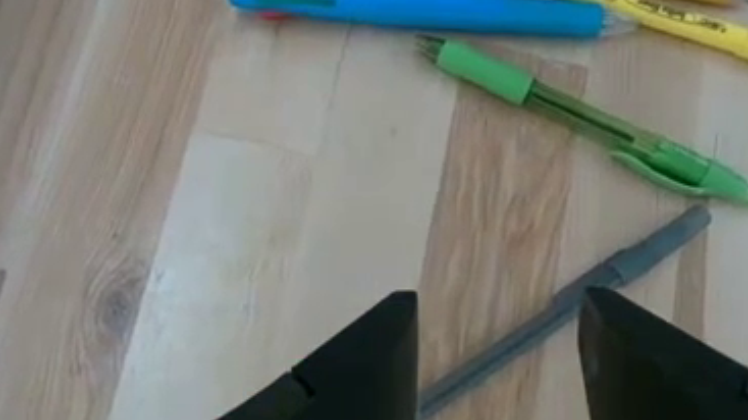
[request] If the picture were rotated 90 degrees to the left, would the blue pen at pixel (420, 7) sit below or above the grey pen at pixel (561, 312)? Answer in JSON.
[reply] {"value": "below"}
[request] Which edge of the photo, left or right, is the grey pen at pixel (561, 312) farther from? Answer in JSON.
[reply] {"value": "left"}
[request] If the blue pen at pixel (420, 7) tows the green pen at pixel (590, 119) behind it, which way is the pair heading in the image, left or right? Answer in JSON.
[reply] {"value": "left"}
